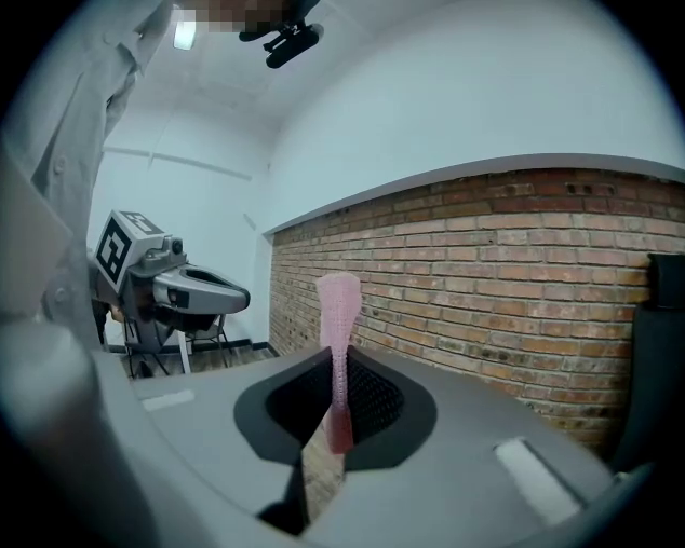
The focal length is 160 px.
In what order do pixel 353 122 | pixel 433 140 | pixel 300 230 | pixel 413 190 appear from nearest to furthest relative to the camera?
pixel 433 140 → pixel 413 190 → pixel 353 122 → pixel 300 230

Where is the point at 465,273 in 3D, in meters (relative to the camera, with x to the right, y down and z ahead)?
(0.454, 0.001, 0.522)

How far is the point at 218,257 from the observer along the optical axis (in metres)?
1.585

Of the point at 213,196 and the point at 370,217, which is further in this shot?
the point at 213,196

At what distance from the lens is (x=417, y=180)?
562mm

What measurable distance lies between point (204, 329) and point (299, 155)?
5.101 ft

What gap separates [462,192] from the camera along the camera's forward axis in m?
0.515

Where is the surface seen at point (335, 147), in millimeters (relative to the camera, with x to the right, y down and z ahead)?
(-44, -809, 876)

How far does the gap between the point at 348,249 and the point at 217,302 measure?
85.1 centimetres

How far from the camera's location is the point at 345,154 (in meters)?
0.807

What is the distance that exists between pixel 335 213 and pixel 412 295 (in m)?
0.732

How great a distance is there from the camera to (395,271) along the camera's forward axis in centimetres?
73.5

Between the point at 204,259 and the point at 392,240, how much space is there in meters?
1.926

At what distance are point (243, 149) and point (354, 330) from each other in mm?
2500

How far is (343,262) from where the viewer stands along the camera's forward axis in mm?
995

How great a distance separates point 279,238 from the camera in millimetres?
1770

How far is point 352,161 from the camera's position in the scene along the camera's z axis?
761mm

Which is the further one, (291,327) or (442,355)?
(291,327)

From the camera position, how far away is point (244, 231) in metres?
1.738

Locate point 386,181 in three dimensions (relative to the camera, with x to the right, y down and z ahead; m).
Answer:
(0.185, -0.388, 0.616)

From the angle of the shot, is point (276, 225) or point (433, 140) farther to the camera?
point (276, 225)

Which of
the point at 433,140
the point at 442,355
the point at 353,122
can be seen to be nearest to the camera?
the point at 433,140

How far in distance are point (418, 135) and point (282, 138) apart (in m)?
2.030
